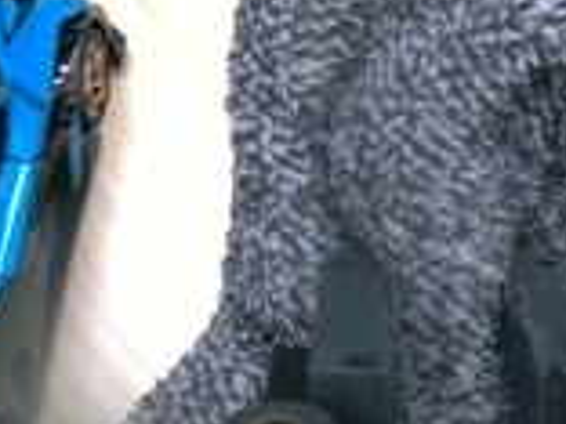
the spot at (139,237) z-depth: 173 millimetres.
the grey cloth located at (531,99) z-depth: 82 millimetres.
the spot at (168,23) z-depth: 206 millimetres.
the spot at (179,262) z-depth: 169 millimetres.
